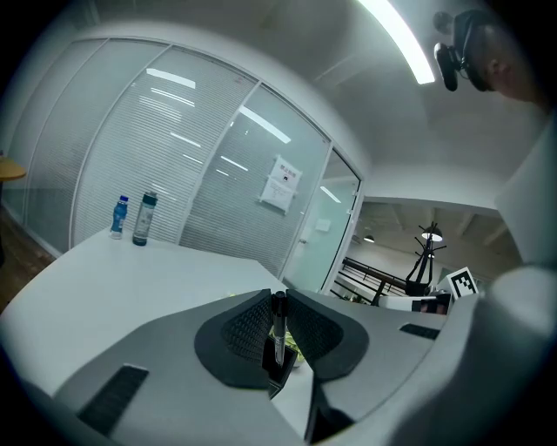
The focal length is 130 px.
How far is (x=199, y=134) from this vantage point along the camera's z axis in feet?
2.78

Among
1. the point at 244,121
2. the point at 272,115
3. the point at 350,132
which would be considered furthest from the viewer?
the point at 350,132

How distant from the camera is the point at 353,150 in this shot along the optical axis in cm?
179.1

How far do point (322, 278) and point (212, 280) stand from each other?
1.90 meters

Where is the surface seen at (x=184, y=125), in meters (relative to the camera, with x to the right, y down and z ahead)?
(-0.756, -0.804, 0.772)

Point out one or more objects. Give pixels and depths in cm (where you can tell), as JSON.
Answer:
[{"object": "strip light", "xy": [397, 39]}, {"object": "slim black marker", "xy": [279, 330], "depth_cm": 10.2}]

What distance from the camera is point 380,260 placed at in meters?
4.34

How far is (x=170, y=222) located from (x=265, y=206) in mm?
835

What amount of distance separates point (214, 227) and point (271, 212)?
21.78 inches

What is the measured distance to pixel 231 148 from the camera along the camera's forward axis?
999 mm

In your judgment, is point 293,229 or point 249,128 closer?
point 249,128

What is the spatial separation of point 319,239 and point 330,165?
1246 mm

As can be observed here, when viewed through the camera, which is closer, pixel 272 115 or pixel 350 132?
pixel 272 115

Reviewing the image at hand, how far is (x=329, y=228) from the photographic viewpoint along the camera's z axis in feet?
7.14

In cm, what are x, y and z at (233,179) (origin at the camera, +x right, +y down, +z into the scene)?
(-38.3, -38.0, 105.5)

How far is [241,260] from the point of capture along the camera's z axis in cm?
90.2

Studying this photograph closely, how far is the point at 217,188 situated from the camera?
1.00m

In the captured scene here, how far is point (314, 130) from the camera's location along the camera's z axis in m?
1.38
